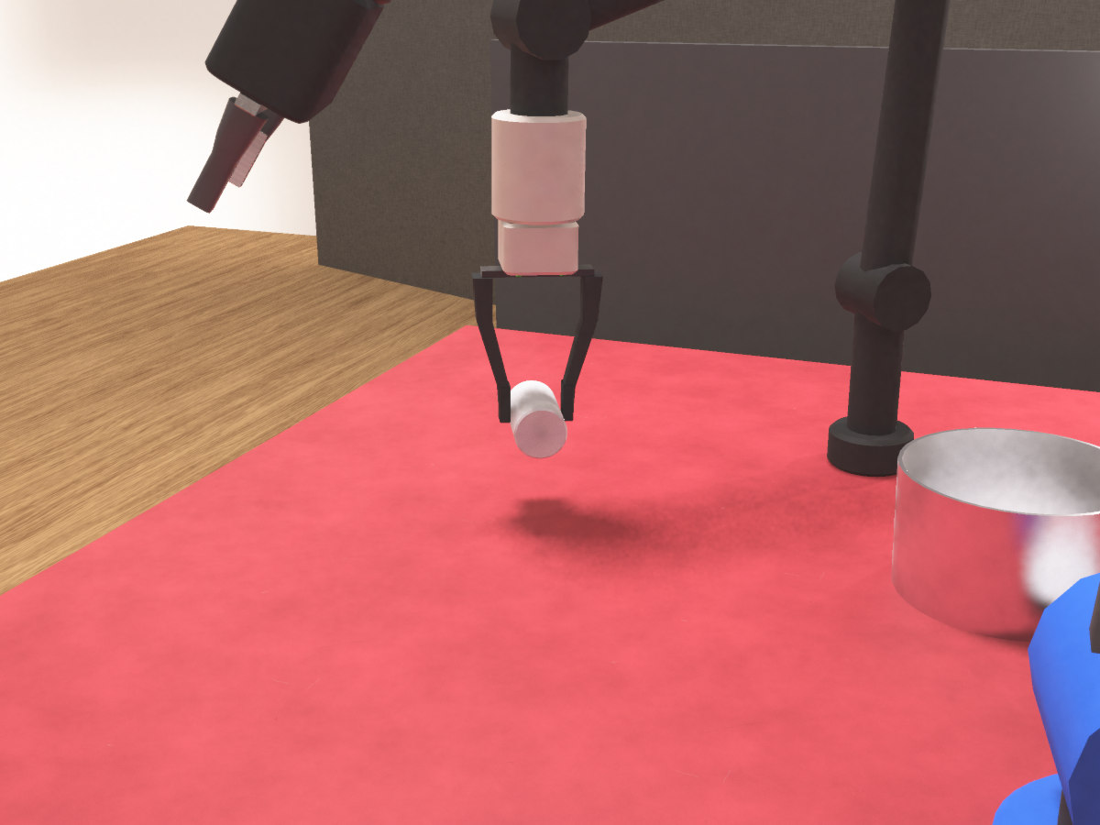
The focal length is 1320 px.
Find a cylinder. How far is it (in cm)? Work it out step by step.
Pixel: (536, 420)
Edge pixels: (511, 427), (560, 411)
Apparent size = sqrt((560 - 511)**2 + (427 - 411)**2) = 52 px
Physical size ~ 4.1 cm
Depth = focal length * physical size / apparent size = 1320 * 4.1 / 52 = 104.1 cm
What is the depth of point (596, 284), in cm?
104.3
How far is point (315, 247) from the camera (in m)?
6.318
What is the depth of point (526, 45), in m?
0.952
